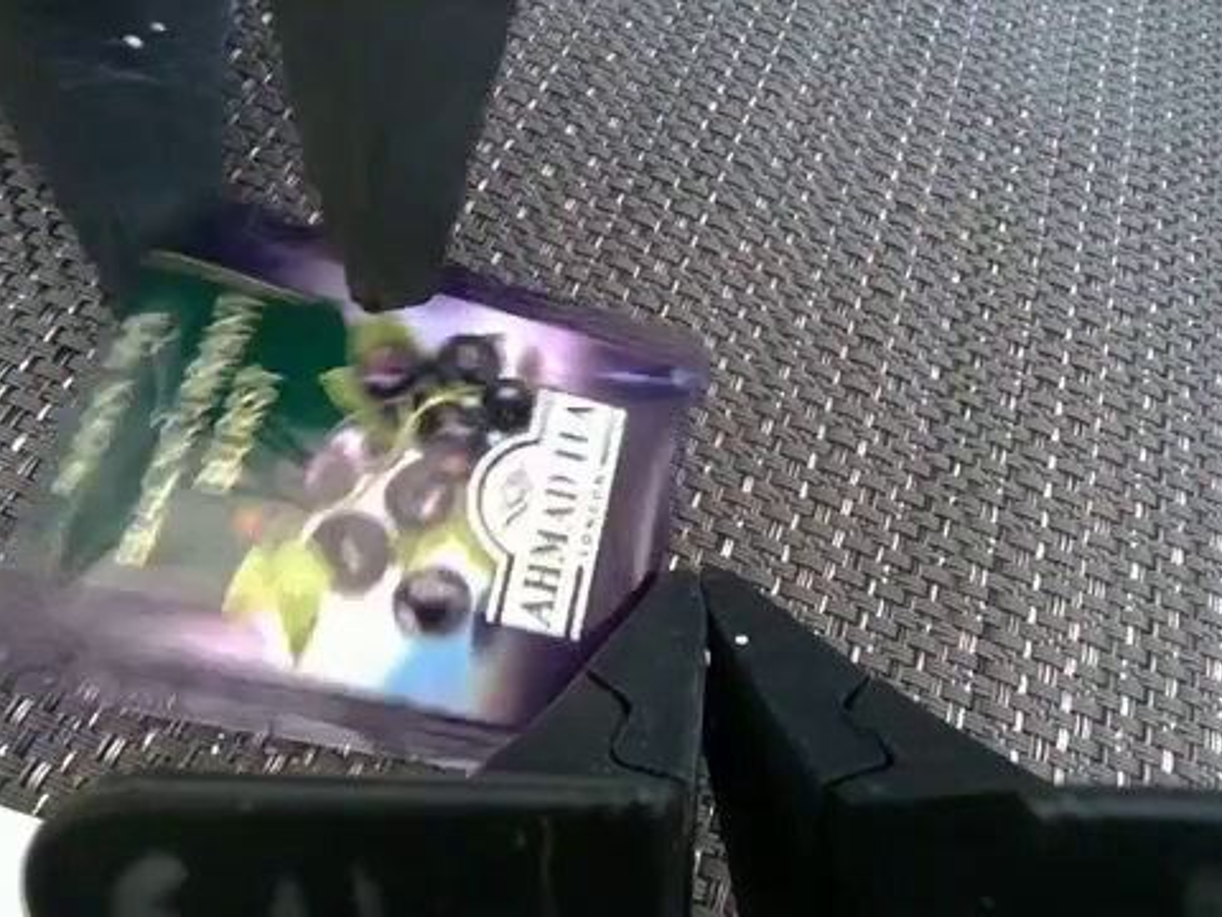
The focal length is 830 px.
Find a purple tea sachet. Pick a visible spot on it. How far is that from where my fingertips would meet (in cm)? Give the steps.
Where the fingertips would meet: pixel (671, 613), depth ≈ 11.0 cm
Purple tea sachet: pixel (337, 551), depth ≈ 9.6 cm
Forward = object depth - fingertip depth = 9.6 - 11.0 = -1.4 cm
Right of the fingertips ≈ -4.0 cm
Down from the fingertips ≈ -0.9 cm
Total distance = √(forward² + right² + down²) = √((-1.4)² + (-4.0)² + (-0.9)²) = 4.3 cm
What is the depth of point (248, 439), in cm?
9.9
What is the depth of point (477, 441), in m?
0.104
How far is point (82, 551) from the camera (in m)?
0.092
